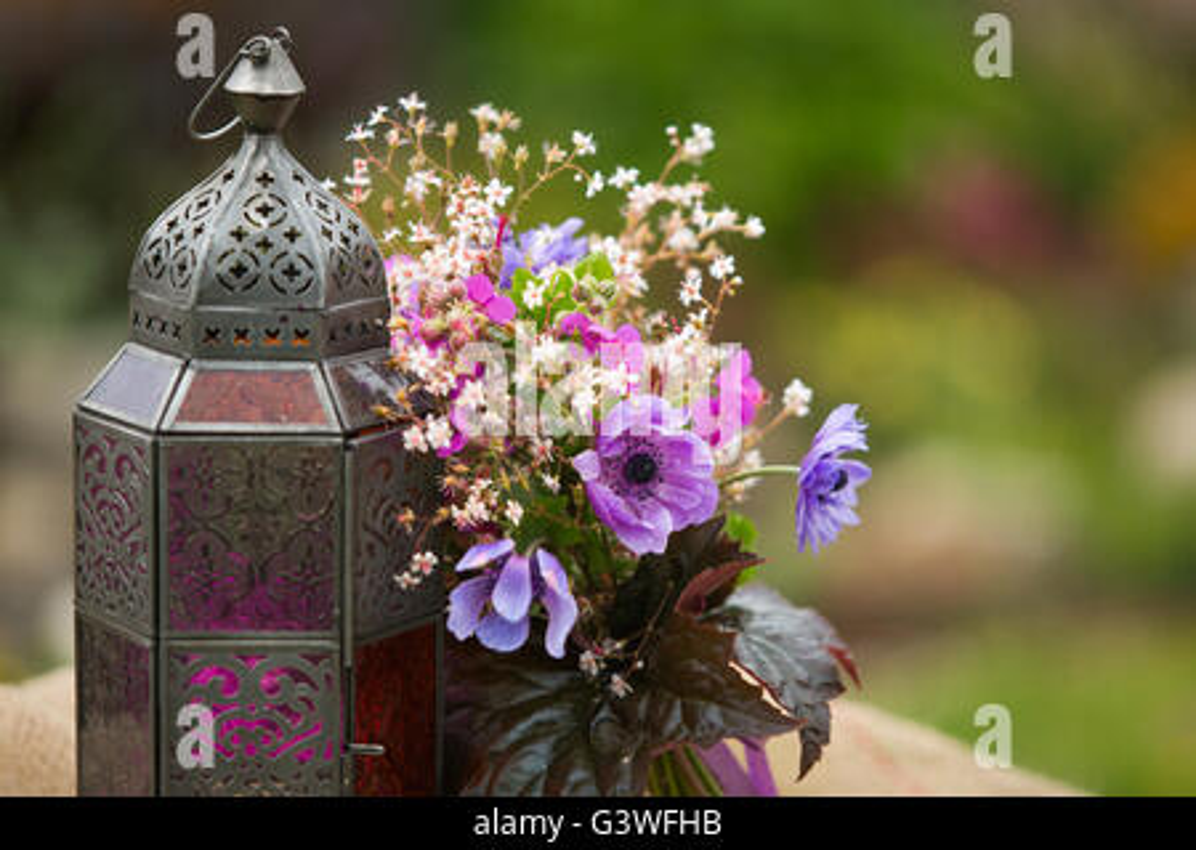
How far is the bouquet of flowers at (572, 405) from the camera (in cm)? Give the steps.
Edge pixels: (576, 131), (677, 797)
True span ≈ 24.8 cm
Apparent span = √((677 − 576)² + (797 − 131)²) = 674 px
Focal length ≈ 3550 px
Depth = focal length × true span ÷ apparent span = 3550 × 24.8 ÷ 674 = 130.6 cm
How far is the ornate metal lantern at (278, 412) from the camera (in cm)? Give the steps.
Edge pixels: (250, 38), (264, 795)
True span ≈ 27.0 cm
Apparent span = √((264 − 250)² + (795 − 38)²) = 757 px
Depth = focal length × true span ÷ apparent span = 3550 × 27.0 ÷ 757 = 126.6 cm
